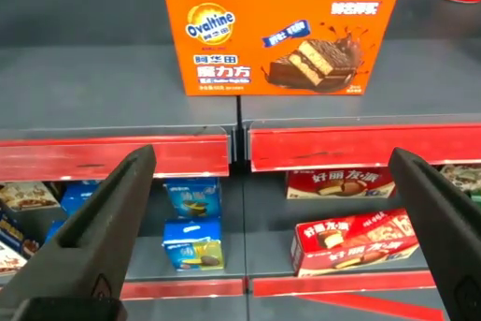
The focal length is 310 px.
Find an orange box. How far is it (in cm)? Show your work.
Position in the image: (263, 45)
Endpoints: (176, 46), (379, 46)
Size in the image = 379 - 176 = 203 px
Real size: about 17.6 cm
Depth = focal length * real size / size in the image = 310 * 17.6 / 203 = 26.9 cm
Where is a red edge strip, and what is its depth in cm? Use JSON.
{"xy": [219, 287], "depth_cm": 60.0}
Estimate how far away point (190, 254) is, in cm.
54.5
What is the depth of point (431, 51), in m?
0.350
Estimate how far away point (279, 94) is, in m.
0.304
